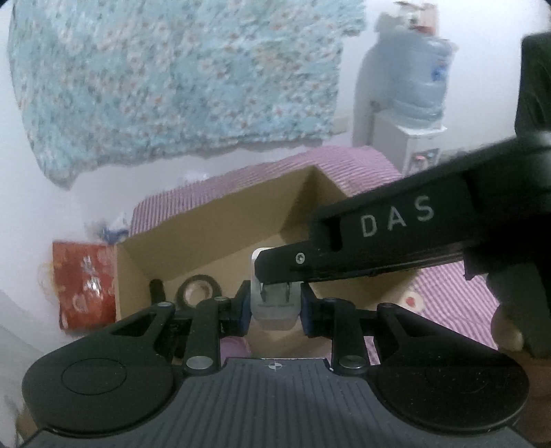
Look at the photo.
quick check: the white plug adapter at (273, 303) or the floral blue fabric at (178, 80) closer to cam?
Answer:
The white plug adapter
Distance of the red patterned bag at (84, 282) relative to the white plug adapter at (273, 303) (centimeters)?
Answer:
Approximately 73.8 cm
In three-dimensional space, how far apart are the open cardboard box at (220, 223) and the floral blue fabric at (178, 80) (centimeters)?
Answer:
Approximately 64.9 cm
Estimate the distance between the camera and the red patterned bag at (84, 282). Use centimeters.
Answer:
Approximately 59.5 cm
